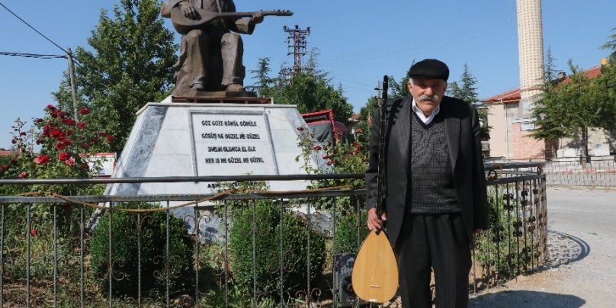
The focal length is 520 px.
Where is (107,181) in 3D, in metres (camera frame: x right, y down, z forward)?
(-1.29, 0.17, 3.31)

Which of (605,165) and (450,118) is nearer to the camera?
(450,118)

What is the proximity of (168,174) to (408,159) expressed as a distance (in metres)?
4.18

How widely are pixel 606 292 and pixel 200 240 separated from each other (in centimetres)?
374

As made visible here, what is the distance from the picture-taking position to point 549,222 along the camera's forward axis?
8849mm

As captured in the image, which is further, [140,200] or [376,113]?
[140,200]

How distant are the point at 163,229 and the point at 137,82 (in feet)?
85.6

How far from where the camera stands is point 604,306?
3.95m

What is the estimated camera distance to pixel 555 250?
607 centimetres

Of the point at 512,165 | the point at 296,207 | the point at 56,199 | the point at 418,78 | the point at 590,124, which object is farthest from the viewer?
the point at 590,124

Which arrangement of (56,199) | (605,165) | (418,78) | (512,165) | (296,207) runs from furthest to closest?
1. (605,165)
2. (296,207)
3. (512,165)
4. (56,199)
5. (418,78)

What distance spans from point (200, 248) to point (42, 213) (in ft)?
5.86

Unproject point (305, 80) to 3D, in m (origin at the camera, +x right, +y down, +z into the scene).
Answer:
(-0.19, -5.08, 35.60)

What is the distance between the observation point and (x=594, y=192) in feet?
48.5

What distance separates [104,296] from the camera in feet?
13.3

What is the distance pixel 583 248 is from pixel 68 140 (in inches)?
251

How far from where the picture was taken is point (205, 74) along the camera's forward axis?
735cm

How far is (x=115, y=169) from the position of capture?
22.7 feet

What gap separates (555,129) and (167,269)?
109 ft

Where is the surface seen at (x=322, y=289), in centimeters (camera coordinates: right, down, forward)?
(13, 116, 444)

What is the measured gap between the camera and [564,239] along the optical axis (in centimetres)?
686

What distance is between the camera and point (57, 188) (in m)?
5.63

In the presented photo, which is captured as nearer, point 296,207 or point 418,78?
point 418,78
